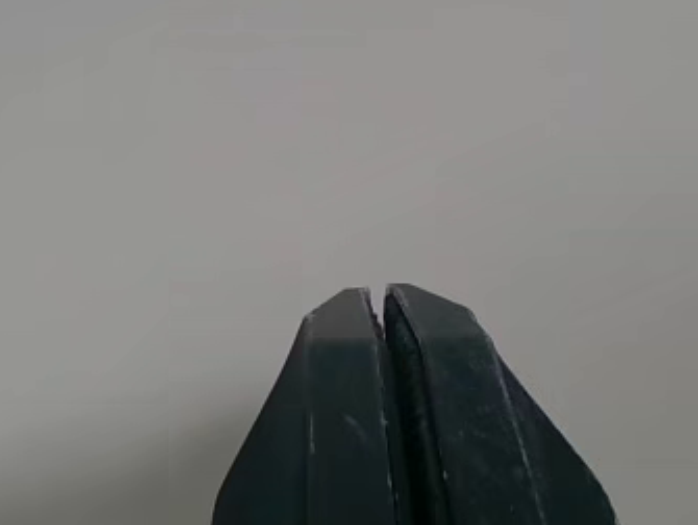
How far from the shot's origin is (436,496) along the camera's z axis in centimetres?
6.4

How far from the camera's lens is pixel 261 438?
68 mm

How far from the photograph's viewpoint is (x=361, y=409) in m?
0.070

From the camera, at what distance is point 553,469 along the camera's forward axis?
0.219 feet
